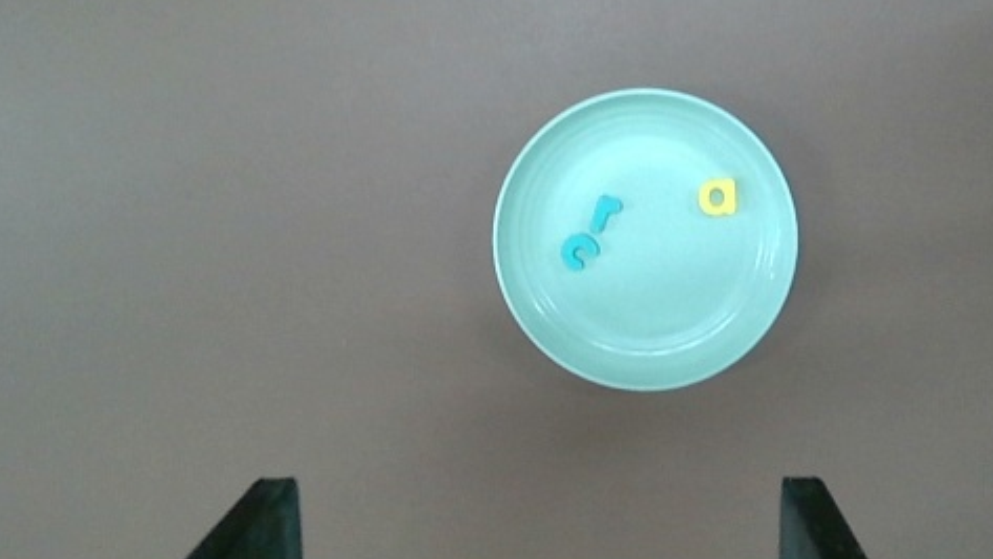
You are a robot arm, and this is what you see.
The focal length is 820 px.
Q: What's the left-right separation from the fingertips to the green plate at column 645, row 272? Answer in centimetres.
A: Lining my fingers up with the green plate takes a sideways move of 4.4 cm right.
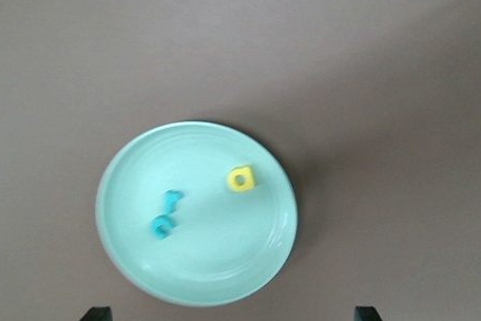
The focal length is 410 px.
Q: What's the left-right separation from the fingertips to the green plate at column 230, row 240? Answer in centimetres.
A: Lining my fingers up with the green plate takes a sideways move of 2.2 cm left.
